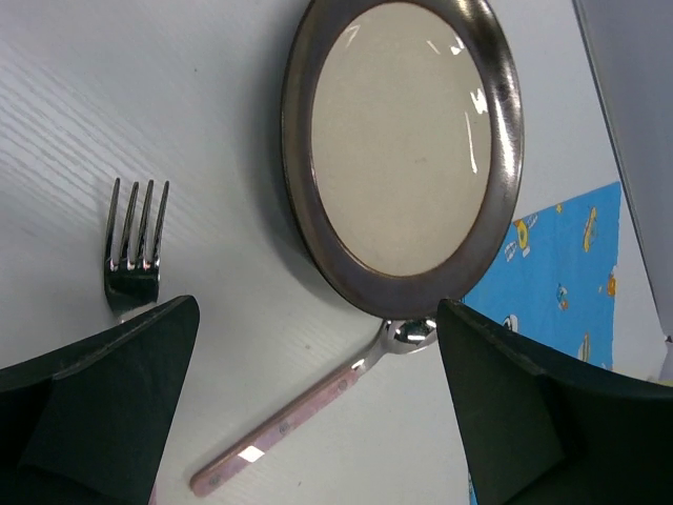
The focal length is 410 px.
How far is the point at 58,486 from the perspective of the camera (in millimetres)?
76

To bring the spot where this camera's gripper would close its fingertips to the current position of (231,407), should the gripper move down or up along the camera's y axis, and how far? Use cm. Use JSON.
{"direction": "down", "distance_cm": 6.5}

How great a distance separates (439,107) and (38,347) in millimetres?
282

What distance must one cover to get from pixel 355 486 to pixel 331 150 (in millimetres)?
236

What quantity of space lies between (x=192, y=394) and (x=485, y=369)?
15.9 centimetres

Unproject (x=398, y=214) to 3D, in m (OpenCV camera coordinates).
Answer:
(0.046, -0.032, 0.288)

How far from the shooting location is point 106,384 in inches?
3.54

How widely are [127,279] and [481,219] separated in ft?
0.820

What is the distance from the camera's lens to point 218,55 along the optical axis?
0.197 meters

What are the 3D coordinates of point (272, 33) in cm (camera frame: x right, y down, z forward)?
(-3.1, -11.8, 21.3)

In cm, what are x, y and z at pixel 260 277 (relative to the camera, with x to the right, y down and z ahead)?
(-4.0, 1.0, 22.7)

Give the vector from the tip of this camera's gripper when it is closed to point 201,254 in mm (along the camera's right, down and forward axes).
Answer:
(-60, -20, 55)

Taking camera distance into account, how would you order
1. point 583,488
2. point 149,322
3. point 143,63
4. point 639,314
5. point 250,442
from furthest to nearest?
point 639,314 > point 250,442 > point 143,63 > point 149,322 > point 583,488

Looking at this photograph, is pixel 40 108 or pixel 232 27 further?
pixel 232 27

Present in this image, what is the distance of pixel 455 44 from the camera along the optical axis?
30.4cm

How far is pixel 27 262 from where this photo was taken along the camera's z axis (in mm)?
161

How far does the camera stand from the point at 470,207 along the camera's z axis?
327 millimetres

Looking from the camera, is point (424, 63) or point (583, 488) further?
point (424, 63)

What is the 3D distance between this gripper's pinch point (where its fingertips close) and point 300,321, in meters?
0.101

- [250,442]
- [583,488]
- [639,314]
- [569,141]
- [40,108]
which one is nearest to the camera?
[583,488]

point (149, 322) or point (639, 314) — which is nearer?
point (149, 322)

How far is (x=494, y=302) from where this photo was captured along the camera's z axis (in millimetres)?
382

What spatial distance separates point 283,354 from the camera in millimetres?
243

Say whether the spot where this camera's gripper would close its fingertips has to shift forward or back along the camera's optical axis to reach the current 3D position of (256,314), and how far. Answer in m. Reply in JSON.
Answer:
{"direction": "forward", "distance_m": 0.079}

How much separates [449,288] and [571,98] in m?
0.285

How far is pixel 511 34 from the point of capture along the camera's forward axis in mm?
347

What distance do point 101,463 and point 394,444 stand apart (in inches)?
10.64
